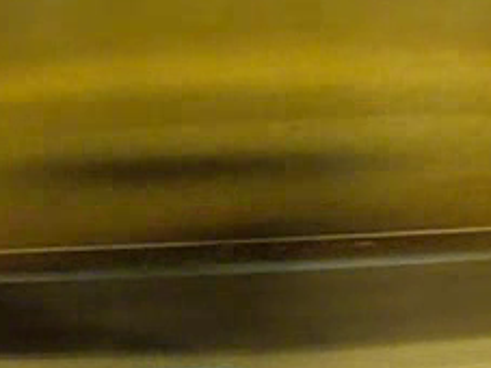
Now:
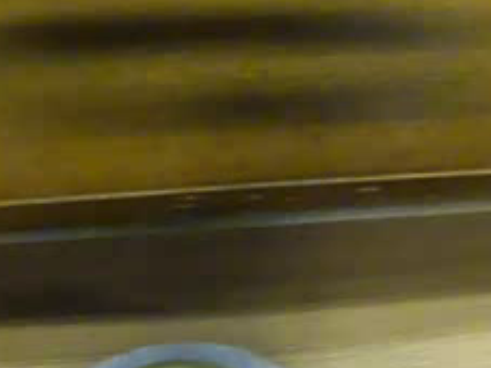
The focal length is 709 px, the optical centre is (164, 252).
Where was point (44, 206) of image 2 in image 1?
[116, 248]
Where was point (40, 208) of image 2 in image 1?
[112, 250]
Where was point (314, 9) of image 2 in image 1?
[330, 93]
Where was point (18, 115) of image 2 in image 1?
[93, 175]
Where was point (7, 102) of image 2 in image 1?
[83, 164]
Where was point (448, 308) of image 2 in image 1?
[442, 347]
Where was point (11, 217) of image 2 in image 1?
[89, 256]
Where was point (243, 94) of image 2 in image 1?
[272, 163]
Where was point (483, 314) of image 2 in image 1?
[473, 353]
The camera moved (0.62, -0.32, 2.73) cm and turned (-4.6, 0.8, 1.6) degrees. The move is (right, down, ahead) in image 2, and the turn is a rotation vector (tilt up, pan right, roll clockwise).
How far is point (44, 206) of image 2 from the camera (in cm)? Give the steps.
Same point in image 1: (116, 248)
Lens distortion: too large to triangulate
Depth by eye ≈ 9.6 cm
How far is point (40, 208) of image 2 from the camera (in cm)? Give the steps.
Same point in image 1: (112, 250)
Lens distortion: too large to triangulate
Depth by eye ≈ 9.7 cm
